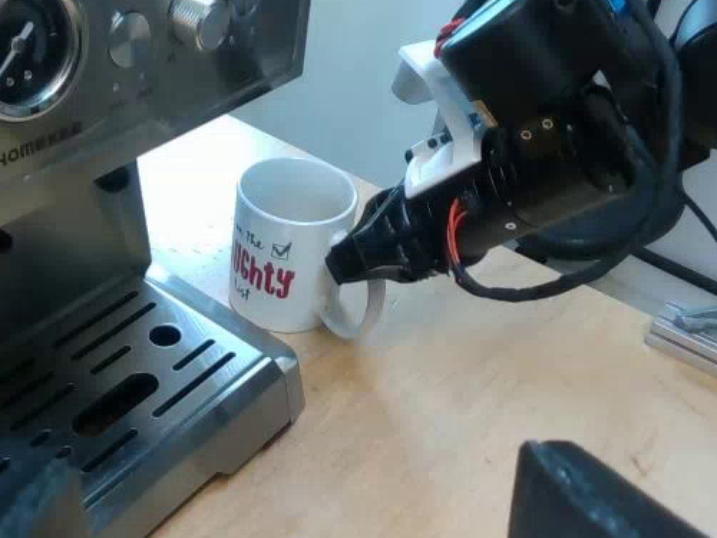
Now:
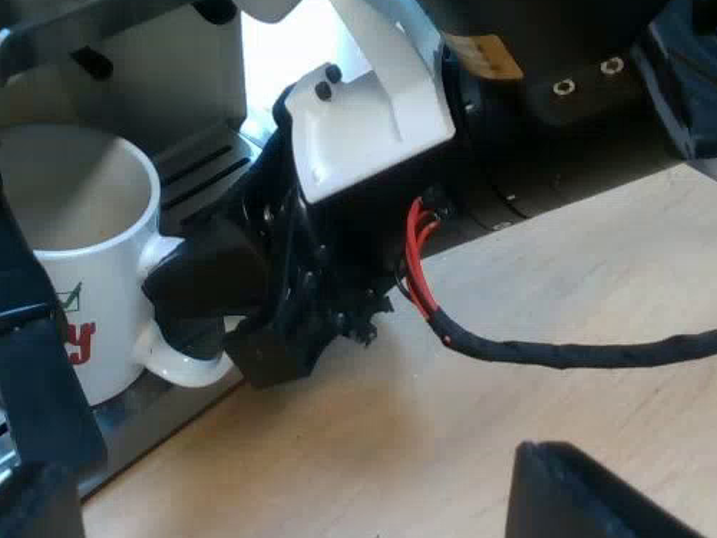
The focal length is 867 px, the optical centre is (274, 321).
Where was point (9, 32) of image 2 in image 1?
out of view
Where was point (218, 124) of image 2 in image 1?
[124, 271]
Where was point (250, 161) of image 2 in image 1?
[156, 305]
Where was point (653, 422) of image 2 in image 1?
hidden
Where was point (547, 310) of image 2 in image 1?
[450, 425]
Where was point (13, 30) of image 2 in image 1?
out of view
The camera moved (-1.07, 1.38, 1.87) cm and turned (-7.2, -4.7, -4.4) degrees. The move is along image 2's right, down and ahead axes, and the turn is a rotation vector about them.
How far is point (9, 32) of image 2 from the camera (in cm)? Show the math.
In image 1: out of view, so can't triangulate
Depth by eye ≈ 24.6 cm
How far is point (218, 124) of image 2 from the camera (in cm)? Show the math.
In image 1: (124, 271)
Lens distortion: small
Without the rotation = (124, 271) rotated by (7.2, 4.7, 4.4) degrees = (203, 153)
Parallax in y = 153 - 124 = 29 px
Pixels from centre = 153 - 321 = -168 px
Depth = (focal length · move down - pixels from centre · move ahead) / parallax = (867 · 1.38 - (-168) · 1.87) / 29 = (1196.46 - (-314.16)) / 29 = 1510.62 / 29 = 52.1 cm
